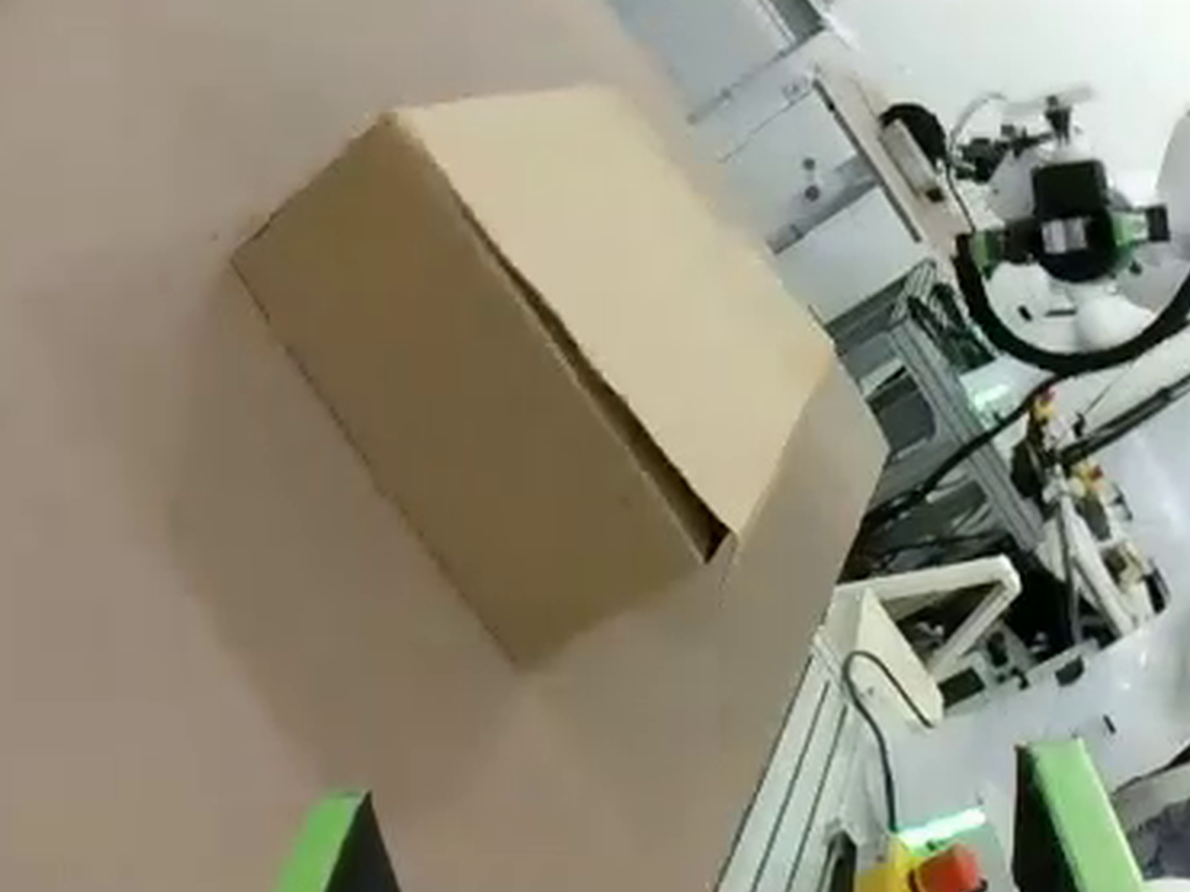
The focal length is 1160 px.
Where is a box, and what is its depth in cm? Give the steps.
Location: (537, 357)
Edges: (380, 119), (711, 553)
Size in the image = √((711 - 380)² + (553 - 119)²) = 546 px
Real size ≈ 18.0 cm
Distance from the camera = focal length · real size / size in the image = 1160 · 18.0 / 546 = 38.2 cm
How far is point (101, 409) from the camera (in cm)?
30.3
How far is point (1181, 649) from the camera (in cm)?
84.3
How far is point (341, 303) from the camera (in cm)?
38.3
